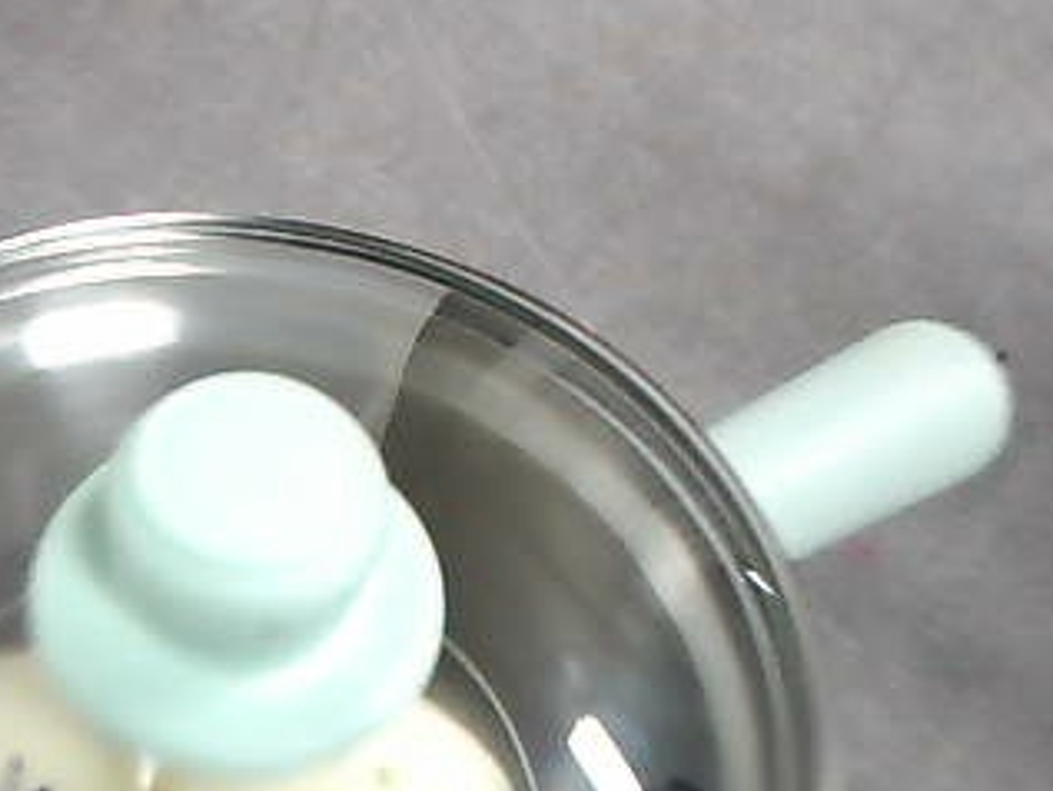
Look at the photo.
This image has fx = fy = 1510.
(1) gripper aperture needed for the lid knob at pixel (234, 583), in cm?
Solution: 4.5cm
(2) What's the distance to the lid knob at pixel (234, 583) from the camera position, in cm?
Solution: 15.7cm
